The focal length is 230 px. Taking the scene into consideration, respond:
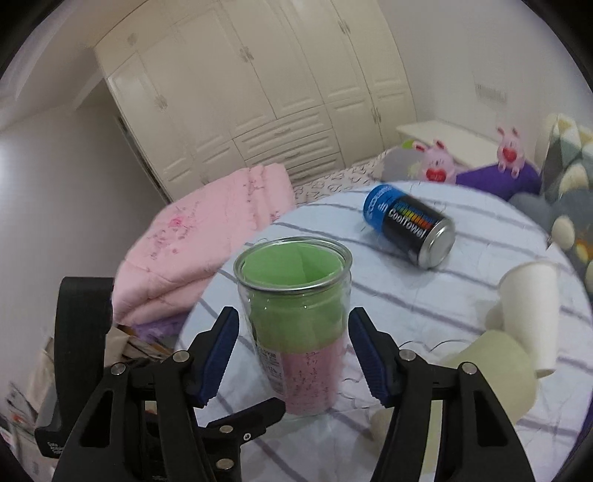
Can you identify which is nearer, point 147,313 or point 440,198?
point 440,198

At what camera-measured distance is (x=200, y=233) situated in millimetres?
902

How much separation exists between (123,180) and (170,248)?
2.614m

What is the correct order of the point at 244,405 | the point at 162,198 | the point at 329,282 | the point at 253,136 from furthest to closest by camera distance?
the point at 162,198
the point at 253,136
the point at 244,405
the point at 329,282

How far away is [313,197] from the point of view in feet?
4.357

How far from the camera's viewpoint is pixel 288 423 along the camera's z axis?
0.531ft

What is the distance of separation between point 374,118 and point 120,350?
214.2 centimetres

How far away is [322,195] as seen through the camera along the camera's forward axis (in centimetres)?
130.4

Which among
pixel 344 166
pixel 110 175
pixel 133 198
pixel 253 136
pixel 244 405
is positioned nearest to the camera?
pixel 244 405

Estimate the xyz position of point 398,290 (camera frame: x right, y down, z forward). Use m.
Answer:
(0.113, 0.039, 0.224)

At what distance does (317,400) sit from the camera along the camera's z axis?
13.5cm

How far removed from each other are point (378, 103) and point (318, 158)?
2.367 ft

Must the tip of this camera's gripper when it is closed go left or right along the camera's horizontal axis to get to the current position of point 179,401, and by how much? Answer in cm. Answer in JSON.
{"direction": "left", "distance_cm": 3.6}

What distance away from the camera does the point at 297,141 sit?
5.508 feet

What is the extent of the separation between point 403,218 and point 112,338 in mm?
838

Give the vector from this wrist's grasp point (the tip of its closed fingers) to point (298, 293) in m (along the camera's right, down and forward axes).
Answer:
(0.001, -0.021, -0.037)

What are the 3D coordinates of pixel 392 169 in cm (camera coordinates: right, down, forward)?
(51.5, -43.4, 104.5)

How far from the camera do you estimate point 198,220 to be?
3.325 feet

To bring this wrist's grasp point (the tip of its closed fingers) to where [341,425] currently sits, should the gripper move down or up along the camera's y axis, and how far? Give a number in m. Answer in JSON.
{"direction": "down", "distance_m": 0.105}

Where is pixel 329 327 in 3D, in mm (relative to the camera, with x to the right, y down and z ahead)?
(17, 34, 102)

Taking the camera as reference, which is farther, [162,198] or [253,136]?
[162,198]

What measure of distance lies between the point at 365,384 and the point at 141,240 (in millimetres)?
1193

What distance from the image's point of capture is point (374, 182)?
119.8 cm

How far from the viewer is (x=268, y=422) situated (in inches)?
4.26

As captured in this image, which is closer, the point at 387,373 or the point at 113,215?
the point at 387,373

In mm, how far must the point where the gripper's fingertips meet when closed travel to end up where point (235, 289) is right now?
208

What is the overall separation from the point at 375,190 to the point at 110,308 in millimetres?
287
